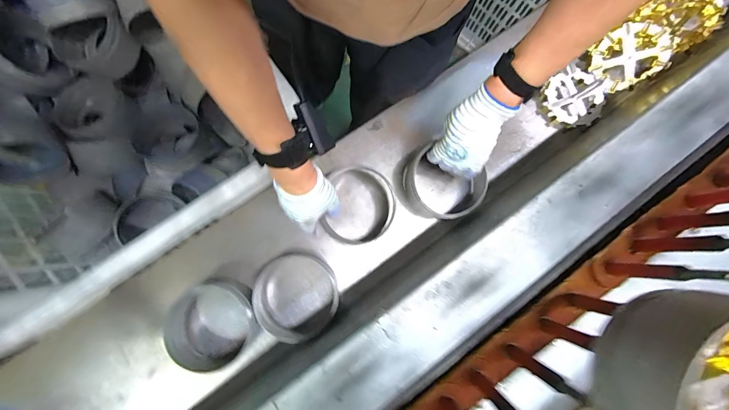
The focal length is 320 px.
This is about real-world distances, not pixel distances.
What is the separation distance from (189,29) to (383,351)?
0.392 m

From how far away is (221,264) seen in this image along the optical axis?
0.577m

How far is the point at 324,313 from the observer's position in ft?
1.852

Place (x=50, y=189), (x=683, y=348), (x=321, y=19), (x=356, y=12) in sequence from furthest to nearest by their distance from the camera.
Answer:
(x=50, y=189)
(x=321, y=19)
(x=356, y=12)
(x=683, y=348)

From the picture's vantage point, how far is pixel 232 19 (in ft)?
0.907

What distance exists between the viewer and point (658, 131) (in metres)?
0.473

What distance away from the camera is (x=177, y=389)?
538mm

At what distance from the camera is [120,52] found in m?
0.627

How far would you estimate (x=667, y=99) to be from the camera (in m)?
0.477

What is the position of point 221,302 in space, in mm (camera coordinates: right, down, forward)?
(-255, 174, 566)

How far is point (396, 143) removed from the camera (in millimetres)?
620

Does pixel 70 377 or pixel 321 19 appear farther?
pixel 70 377

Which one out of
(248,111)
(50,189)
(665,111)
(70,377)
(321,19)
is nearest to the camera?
(248,111)

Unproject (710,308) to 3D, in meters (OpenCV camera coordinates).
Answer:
(0.200, 0.060, 0.183)

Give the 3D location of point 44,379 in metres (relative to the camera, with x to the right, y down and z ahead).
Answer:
(-0.549, 0.300, 0.542)

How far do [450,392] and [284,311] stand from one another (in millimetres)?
319

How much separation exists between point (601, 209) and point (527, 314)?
18.6 centimetres

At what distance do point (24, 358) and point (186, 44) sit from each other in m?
0.657

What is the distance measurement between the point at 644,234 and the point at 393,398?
393 mm

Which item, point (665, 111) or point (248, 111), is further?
point (665, 111)

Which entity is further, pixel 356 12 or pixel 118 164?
pixel 118 164

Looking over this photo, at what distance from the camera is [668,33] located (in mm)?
600

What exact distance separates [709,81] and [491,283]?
462 mm
